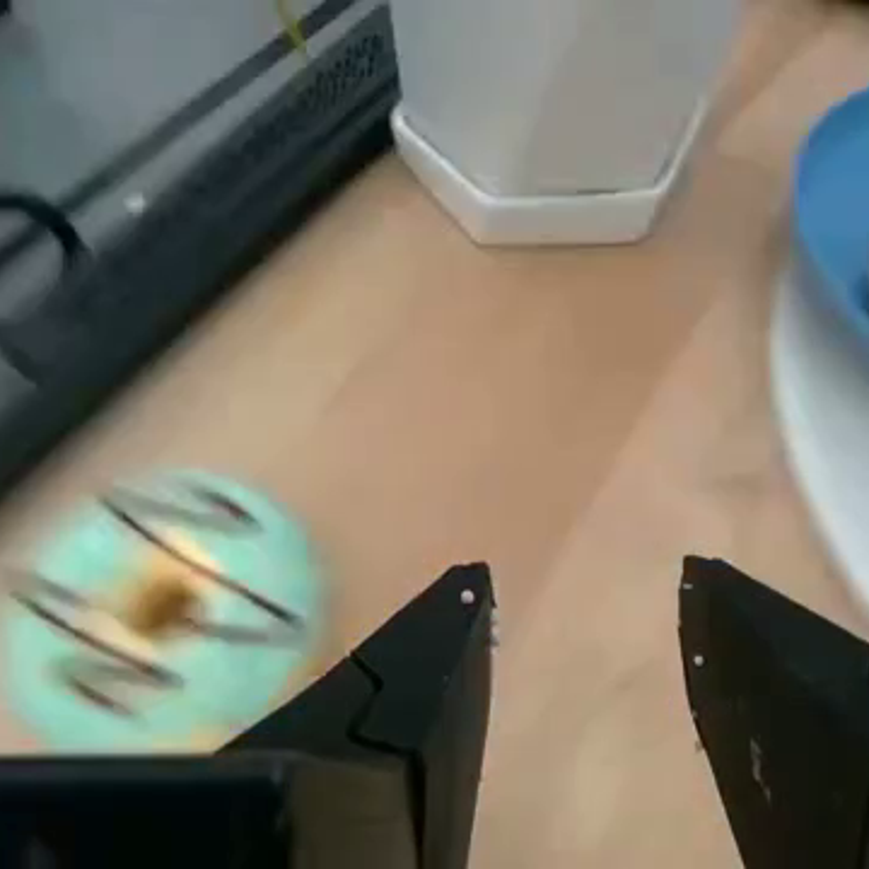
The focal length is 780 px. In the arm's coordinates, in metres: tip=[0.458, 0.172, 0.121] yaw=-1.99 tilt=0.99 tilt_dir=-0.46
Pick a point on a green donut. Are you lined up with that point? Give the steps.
Green donut: pixel (160, 602)
Where the gripper would land if lowered vertically: (518, 789)
Error right in the image: about -0.096 m
Error up in the image: about 0.038 m
Image right, in the arm's axes = (cos(yaw), sin(yaw)) = (cos(-1.99), sin(-1.99)) = (-0.407, -0.913)
Image up, in the arm's axes = (-sin(yaw), cos(yaw)) = (0.913, -0.407)
Move = error right * image right + error up * image up = -0.096 * (-0.407, -0.913) + 0.038 * (0.913, -0.407) = (0.074, 0.072) m
Goal = tip + move = (0.458, 0.172) + (0.074, 0.072) = (0.532, 0.244) m
Distance to move = sqrt(0.074^2 + 0.072^2) = 0.103 m
Lined up (within 0.02 m)? 0.103 >= 0.02, so no
